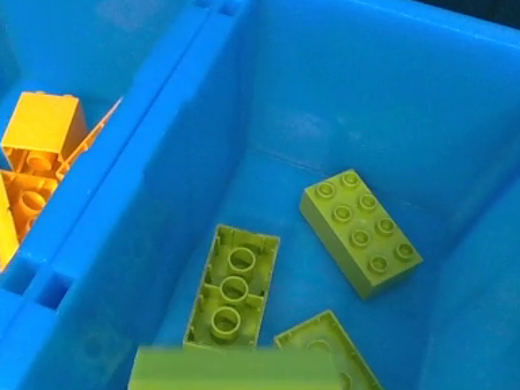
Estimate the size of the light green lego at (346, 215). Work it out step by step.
Physical size ≈ 6.3 cm
Endpoints: (321, 181), (393, 280)
Size in pixels = √((393 - 321)² + (280 - 181)²) = 122 px
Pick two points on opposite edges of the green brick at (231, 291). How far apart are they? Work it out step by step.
Physical size ≈ 3.1 cm
Endpoints: (200, 284), (266, 299)
Size in pixels = √((266 - 200)² + (299 - 284)²) = 68 px
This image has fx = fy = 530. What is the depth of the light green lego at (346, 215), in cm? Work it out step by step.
Depth = focal length · physical size / size in pixels = 530 · 6.3 / 122 = 27.4 cm
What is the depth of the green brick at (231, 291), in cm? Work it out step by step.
Depth = focal length · physical size / size in pixels = 530 · 3.1 / 68 = 24.2 cm
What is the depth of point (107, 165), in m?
0.171
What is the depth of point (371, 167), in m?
0.283
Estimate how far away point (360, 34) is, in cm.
22.4
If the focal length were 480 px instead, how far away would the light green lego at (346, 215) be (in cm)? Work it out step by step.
Depth = focal length · physical size / size in pixels = 480 · 6.3 / 122 = 24.8 cm
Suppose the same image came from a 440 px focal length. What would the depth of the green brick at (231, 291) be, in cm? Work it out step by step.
Depth = focal length · physical size / size in pixels = 440 · 3.1 / 68 = 20.1 cm
